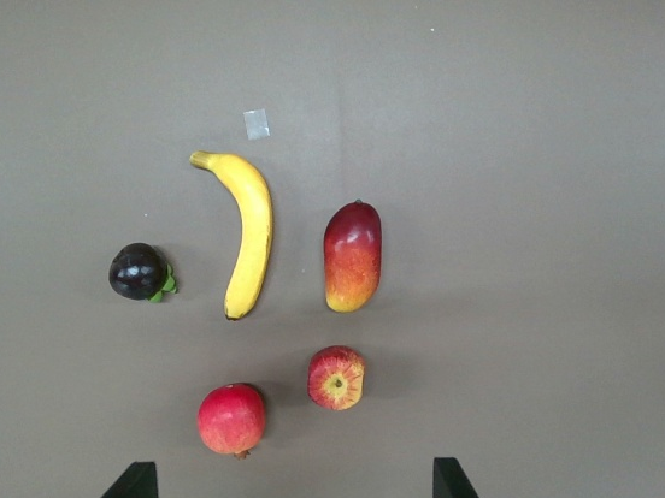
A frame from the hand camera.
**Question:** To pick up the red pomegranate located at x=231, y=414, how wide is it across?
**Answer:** In reality, the red pomegranate located at x=231, y=414 is 3.0 inches wide.

